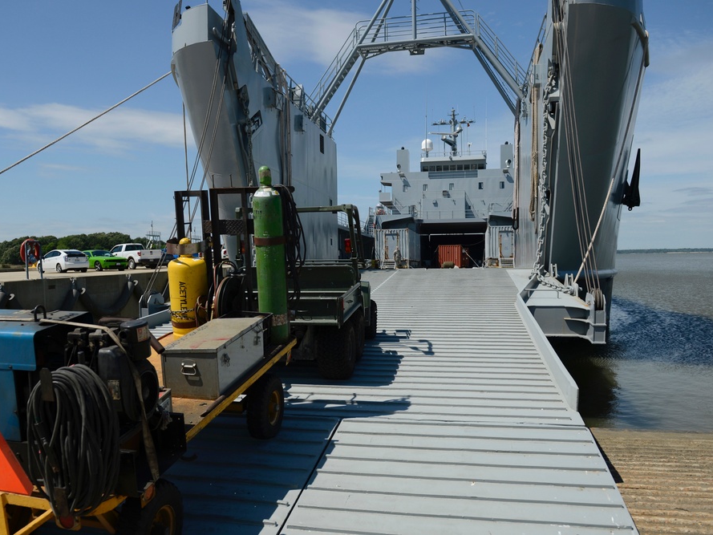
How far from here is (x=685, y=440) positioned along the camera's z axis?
24.6 feet

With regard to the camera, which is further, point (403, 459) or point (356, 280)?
point (356, 280)

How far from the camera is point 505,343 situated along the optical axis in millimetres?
8762

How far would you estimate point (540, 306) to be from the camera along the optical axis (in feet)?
33.6

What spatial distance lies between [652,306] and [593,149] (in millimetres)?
21388

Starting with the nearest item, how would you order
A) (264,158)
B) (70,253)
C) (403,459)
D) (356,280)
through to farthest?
(403,459)
(356,280)
(264,158)
(70,253)

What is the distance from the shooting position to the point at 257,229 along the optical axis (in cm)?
516

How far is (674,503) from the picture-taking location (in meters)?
5.21

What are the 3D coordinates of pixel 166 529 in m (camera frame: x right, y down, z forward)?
(-1.23, 1.70, 3.20)

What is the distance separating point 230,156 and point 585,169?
925 cm

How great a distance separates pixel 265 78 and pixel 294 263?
12.4 metres

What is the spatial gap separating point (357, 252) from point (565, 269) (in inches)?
348

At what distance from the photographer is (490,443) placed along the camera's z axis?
4.88 meters

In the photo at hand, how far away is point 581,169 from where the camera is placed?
482 inches

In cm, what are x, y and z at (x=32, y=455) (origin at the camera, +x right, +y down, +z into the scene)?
(-173, 101, 265)

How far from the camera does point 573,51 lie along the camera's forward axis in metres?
11.2

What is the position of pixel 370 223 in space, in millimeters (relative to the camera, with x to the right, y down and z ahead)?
(999, -3049, 34056)

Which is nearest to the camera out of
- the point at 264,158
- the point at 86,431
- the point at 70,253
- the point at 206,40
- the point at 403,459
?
the point at 86,431

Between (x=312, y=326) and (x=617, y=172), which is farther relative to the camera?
(x=617, y=172)

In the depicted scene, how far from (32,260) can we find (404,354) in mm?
19806

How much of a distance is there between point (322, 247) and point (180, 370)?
59.3 ft

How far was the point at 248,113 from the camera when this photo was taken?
13507mm

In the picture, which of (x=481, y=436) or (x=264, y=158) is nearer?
(x=481, y=436)
